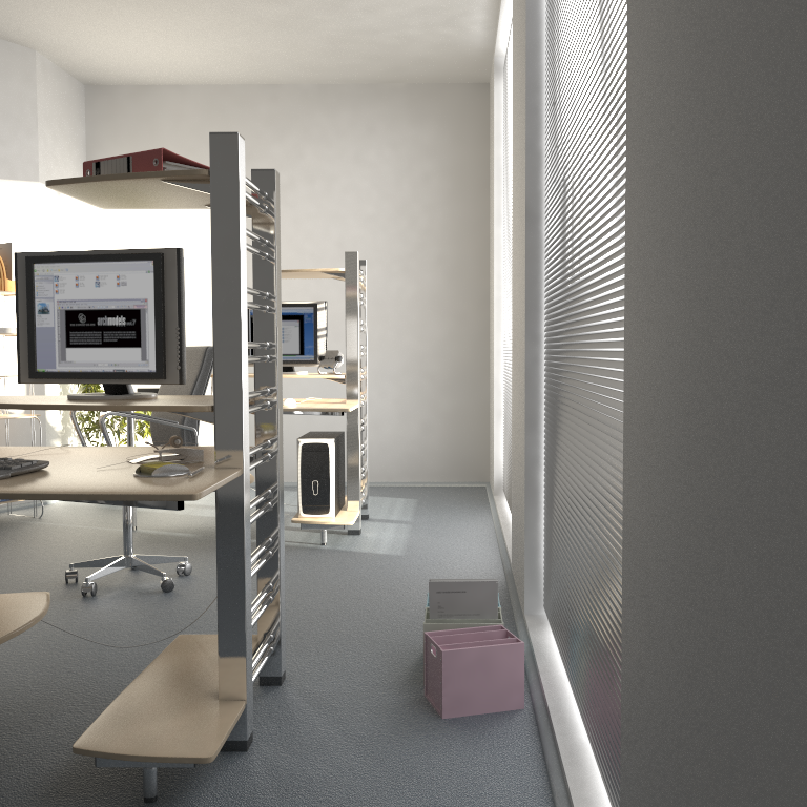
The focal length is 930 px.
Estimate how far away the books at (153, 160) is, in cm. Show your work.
Endpoints: (82, 172), (206, 165)
Physical span ≈ 34.4 cm
Span in pixels = √((206 - 82)² + (172 - 165)²) = 124 px
Depth = focal length · physical span / span in pixels = 930 · 34.4 / 124 = 258.0 cm
